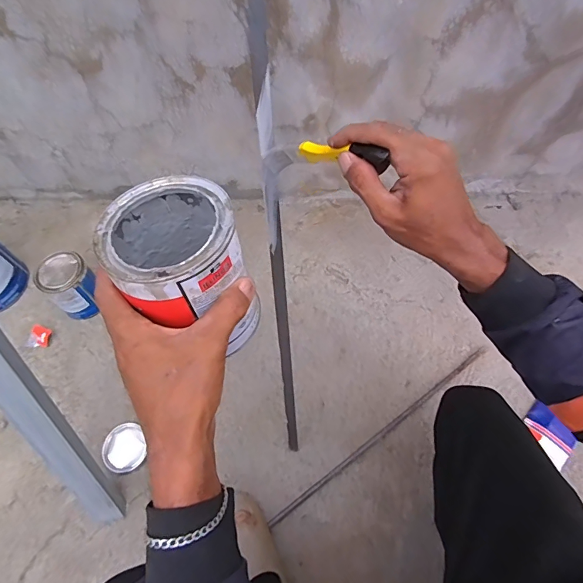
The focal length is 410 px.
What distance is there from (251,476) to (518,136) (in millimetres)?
911

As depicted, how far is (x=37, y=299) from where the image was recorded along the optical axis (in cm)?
96.6

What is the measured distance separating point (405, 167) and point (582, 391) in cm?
23.2

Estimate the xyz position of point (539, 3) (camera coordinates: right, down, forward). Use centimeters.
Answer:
(41.0, -47.7, 68.2)

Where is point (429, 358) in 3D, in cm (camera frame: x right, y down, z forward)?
(29.6, 14.4, 89.7)

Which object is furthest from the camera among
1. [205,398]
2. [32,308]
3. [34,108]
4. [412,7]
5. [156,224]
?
[32,308]

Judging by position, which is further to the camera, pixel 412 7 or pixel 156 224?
pixel 412 7

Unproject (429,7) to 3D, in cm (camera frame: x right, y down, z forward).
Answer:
(23.1, -47.3, 68.5)

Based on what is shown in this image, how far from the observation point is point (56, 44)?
28.98 inches

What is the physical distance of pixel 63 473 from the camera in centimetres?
63.1

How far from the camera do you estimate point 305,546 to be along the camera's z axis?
2.443 ft

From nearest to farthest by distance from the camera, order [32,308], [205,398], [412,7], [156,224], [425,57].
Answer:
[205,398] < [156,224] < [412,7] < [425,57] < [32,308]

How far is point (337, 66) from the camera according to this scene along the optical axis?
2.542 feet

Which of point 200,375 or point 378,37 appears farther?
point 378,37

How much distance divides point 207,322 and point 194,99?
2.313 ft

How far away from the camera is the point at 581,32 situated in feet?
2.364

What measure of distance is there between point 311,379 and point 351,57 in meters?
0.634

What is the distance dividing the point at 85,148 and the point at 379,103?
0.674 metres

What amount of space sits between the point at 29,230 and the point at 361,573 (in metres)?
1.094

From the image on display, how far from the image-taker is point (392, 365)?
2.938 ft

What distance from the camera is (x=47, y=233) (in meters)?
1.072

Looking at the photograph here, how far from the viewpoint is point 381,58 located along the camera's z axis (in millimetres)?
765

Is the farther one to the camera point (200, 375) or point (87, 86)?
point (87, 86)
